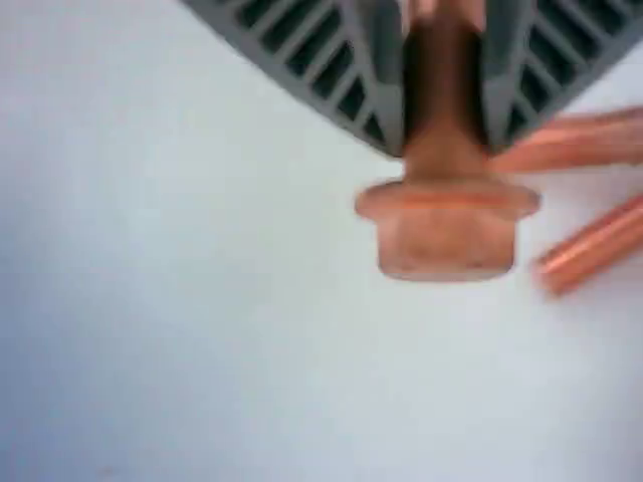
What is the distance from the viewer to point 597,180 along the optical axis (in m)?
0.19

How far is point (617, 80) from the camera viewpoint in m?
0.18

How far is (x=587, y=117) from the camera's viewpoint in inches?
7.23

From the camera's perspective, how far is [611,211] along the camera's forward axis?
0.635 feet

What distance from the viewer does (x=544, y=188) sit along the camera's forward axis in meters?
0.19

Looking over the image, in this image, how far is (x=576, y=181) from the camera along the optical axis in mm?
189

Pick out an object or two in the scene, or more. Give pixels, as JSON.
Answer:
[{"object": "white paper sheet", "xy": [200, 301]}, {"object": "copper-coloured flanged bolt", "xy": [446, 226]}]
